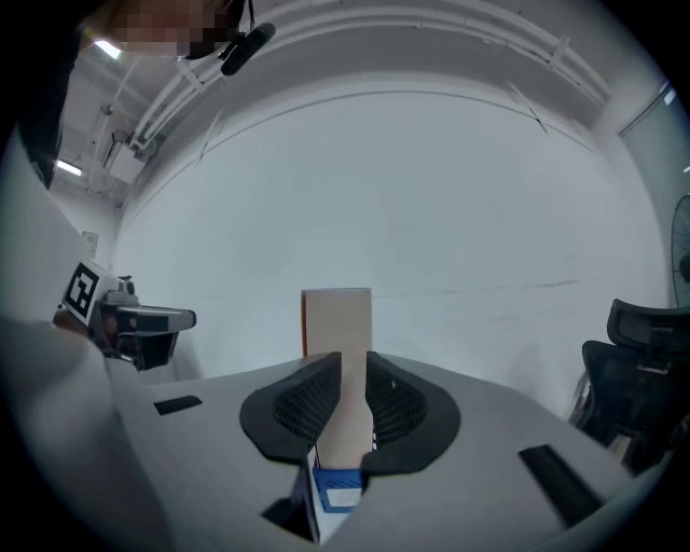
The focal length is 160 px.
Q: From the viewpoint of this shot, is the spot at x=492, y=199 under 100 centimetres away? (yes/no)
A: yes
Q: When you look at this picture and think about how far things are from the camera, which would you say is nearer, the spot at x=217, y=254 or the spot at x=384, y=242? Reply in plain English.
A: In this photo, of the spot at x=217, y=254 and the spot at x=384, y=242, the one closer to the camera is the spot at x=384, y=242.
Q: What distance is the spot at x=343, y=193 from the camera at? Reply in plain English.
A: The estimated depth of the spot at x=343, y=193 from the camera is 57.5 centimetres.
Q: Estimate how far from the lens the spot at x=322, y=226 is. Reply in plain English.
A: Along the camera's viewing axis, the spot at x=322, y=226 is 57.4 centimetres out.
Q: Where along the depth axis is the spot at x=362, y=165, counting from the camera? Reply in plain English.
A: In this image, the depth of the spot at x=362, y=165 is roughly 57.4 centimetres.
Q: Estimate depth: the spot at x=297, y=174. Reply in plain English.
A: From the lens, the spot at x=297, y=174 is about 62.8 centimetres away.
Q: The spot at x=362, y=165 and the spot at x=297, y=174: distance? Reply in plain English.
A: The spot at x=297, y=174 lies at a distance from the spot at x=362, y=165 of about 28.6 centimetres.
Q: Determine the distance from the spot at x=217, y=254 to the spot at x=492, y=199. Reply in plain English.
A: The direct distance between the spot at x=217, y=254 and the spot at x=492, y=199 works out to 122.2 centimetres.
